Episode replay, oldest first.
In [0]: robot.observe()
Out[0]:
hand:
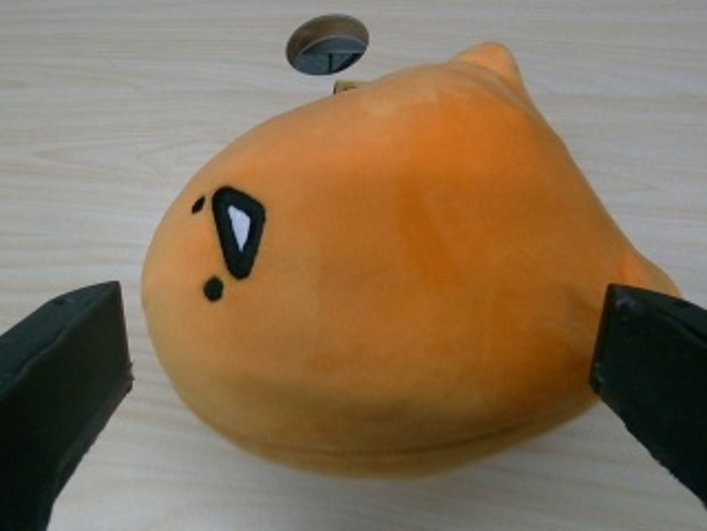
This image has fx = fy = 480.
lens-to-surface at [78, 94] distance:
11.7 inches
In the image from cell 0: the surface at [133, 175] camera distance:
10.4 inches
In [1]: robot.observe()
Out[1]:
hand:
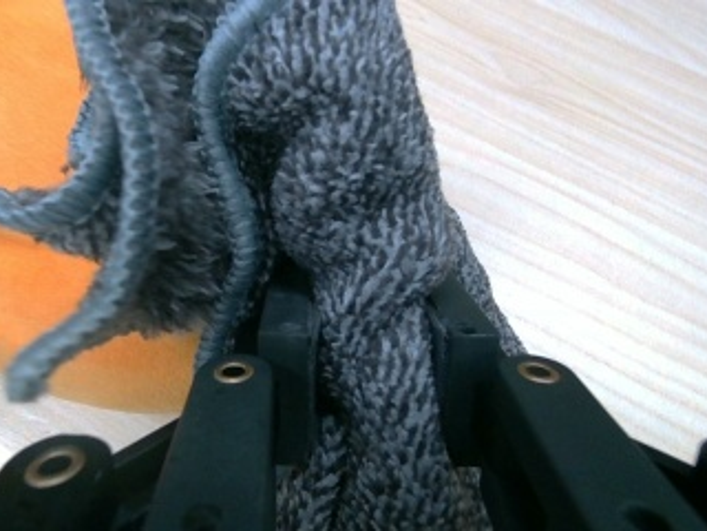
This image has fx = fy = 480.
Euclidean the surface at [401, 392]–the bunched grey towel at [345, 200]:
1.2 inches
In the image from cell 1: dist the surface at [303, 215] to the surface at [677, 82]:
10.1 inches
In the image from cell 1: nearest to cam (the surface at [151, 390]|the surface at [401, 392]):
The surface at [401, 392]
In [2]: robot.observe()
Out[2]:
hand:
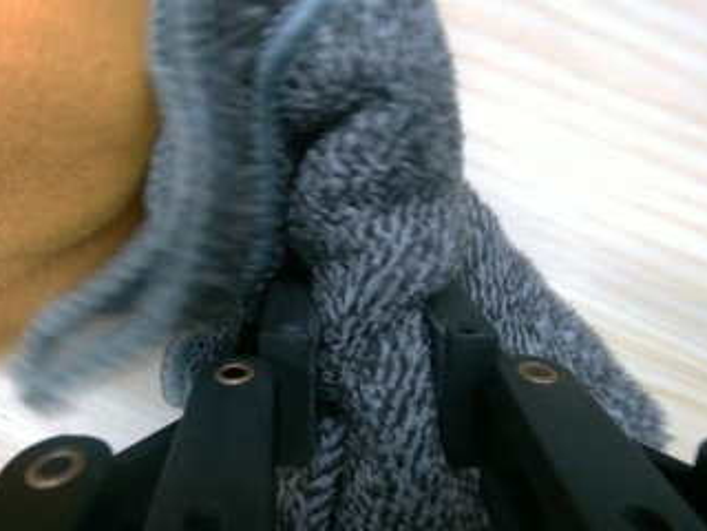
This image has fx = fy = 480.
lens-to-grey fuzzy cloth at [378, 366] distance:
3.1 inches
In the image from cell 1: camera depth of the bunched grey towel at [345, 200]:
3.0 inches
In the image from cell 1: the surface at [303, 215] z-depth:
3.0 inches
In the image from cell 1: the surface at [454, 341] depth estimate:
2.9 inches
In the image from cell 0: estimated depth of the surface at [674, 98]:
9.4 inches
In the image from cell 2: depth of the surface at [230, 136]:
3.2 inches
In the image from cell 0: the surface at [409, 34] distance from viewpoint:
11.0 inches
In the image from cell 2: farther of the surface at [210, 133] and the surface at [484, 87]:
The surface at [484, 87]
